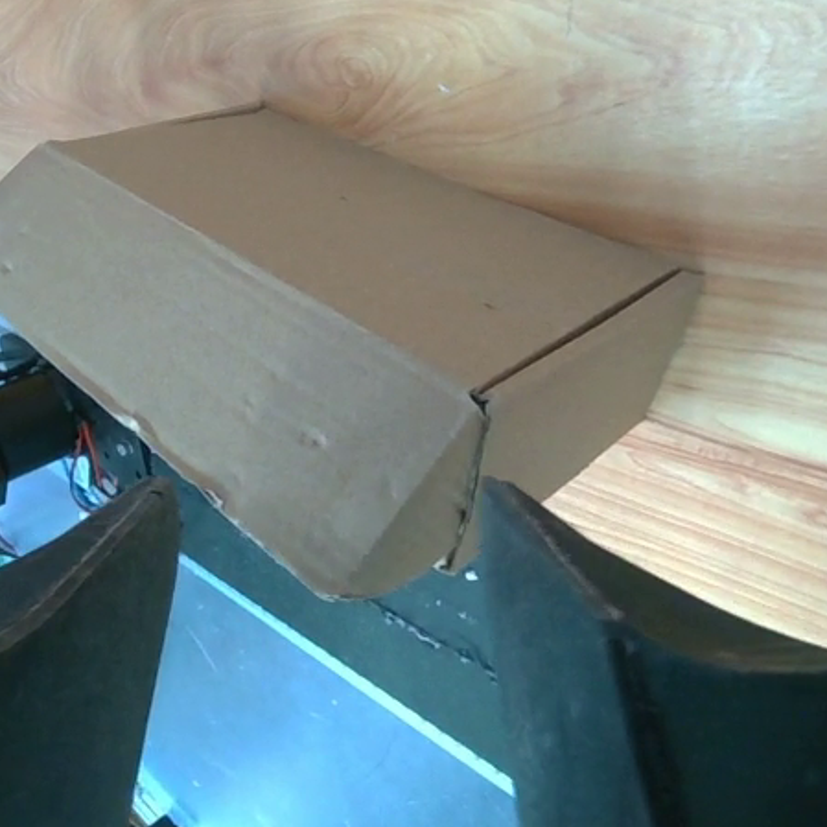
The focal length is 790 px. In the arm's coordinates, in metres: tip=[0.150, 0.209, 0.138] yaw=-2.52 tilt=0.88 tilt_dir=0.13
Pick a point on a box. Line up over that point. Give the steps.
Box: pixel (360, 337)
Spot straight below the gripper: (364, 455)
Error right in the image ≈ -0.018 m
Error up in the image ≈ 0.015 m
Image right, in the arm's axes = (cos(yaw), sin(yaw)) = (cos(-2.52), sin(-2.52)) = (-0.813, -0.582)
Image up, in the arm's axes = (-sin(yaw), cos(yaw)) = (0.582, -0.813)
Move = error right × image right + error up × image up = -0.018 × (-0.813, -0.582) + 0.015 × (0.582, -0.813) = (0.023, -0.002) m
New position = tip + move = (0.150, 0.209) + (0.023, -0.002) = (0.173, 0.207) m
Length of the move = √(0.023² + (-0.002)²) = 0.023 m
Already lined up (within 0.02 m)? 0.023 ≥ 0.02, so no
